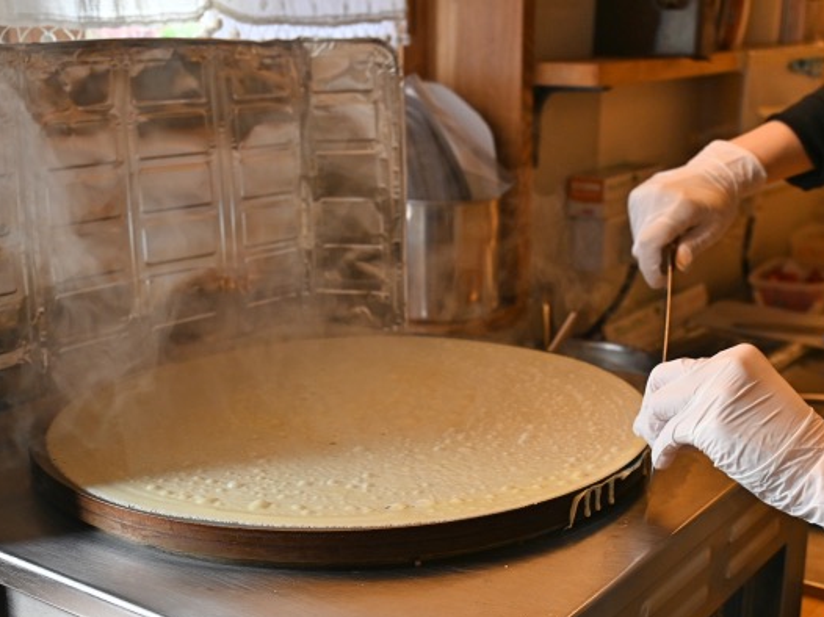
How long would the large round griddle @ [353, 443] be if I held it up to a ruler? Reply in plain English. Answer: Looks like 42.2 centimetres.
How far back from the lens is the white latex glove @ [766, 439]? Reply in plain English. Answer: It's about 105.0 centimetres away.
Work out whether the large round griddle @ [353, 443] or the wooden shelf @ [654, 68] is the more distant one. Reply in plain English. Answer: The wooden shelf is the more distant one.
